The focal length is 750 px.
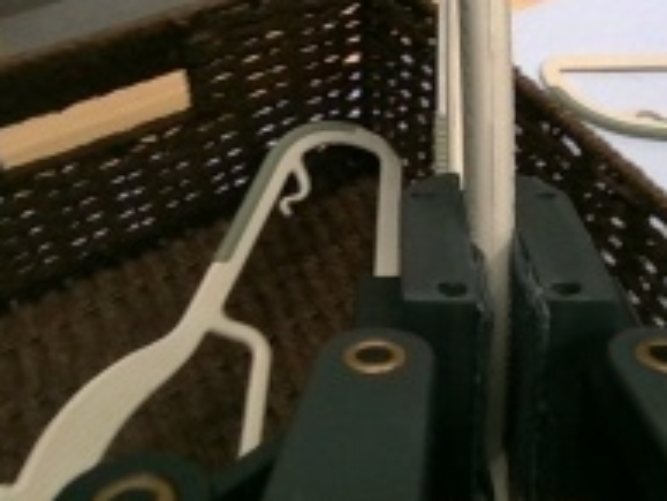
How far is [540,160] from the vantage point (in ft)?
0.899

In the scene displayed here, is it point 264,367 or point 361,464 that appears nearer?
point 361,464

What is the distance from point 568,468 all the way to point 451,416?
0.014 meters

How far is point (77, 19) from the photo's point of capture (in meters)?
1.511

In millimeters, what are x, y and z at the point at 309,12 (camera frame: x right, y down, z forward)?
(-10, -106, 329)

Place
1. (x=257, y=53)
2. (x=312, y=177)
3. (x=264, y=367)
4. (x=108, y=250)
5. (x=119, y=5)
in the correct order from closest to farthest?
(x=264, y=367) → (x=257, y=53) → (x=108, y=250) → (x=312, y=177) → (x=119, y=5)

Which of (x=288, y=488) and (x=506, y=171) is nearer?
(x=288, y=488)

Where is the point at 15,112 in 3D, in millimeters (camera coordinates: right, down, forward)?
(-120, -53, 293)

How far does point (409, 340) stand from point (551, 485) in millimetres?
25

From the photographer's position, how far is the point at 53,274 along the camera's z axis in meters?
0.353

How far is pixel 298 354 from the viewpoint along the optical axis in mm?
331

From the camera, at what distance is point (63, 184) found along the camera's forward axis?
1.074 ft

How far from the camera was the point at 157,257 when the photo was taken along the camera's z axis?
365 mm

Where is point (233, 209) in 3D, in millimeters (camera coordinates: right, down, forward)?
(-49, -21, 382)

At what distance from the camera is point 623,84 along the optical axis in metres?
0.446

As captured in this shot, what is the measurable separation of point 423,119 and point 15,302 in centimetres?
20.1

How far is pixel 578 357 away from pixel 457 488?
0.020 meters

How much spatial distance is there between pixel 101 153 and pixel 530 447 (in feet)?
0.908

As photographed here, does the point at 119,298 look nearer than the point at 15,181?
No

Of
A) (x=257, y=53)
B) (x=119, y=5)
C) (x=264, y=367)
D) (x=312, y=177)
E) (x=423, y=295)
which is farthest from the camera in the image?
(x=119, y=5)

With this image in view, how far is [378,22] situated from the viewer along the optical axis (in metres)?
0.333

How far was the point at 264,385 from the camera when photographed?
0.279 m
